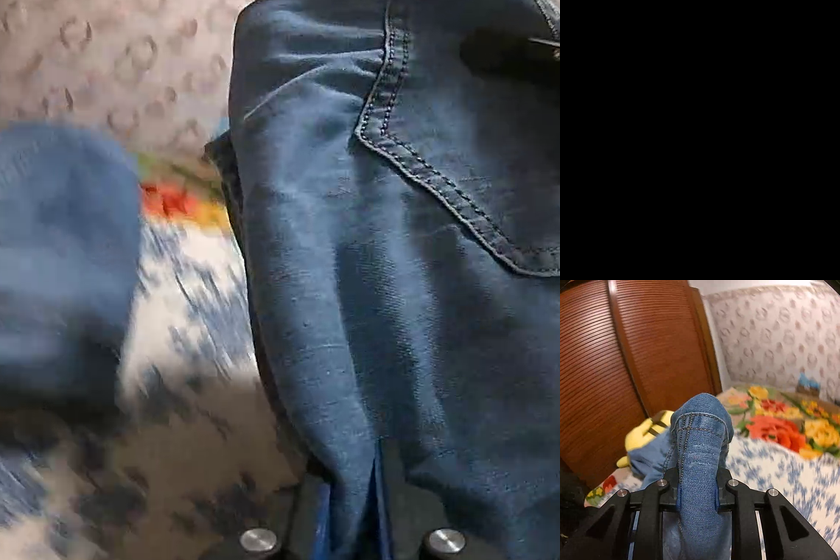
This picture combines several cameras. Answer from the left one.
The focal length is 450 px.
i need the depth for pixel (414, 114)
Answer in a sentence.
In this image, the depth of pixel (414, 114) is roughly 5.6 in.
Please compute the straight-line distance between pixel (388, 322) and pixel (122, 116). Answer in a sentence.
Going straight from pixel (388, 322) to pixel (122, 116) covers 81.1 in.
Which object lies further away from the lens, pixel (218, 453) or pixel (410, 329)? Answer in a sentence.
Of pixel (218, 453) and pixel (410, 329), the one sitting further away is pixel (218, 453).
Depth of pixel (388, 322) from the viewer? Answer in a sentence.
Looking through the camera, pixel (388, 322) is about 4.7 in away.
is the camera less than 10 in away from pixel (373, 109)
Yes.
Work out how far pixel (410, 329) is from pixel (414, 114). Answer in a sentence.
Between pixel (410, 329) and pixel (414, 114), the distance is 2.9 in.
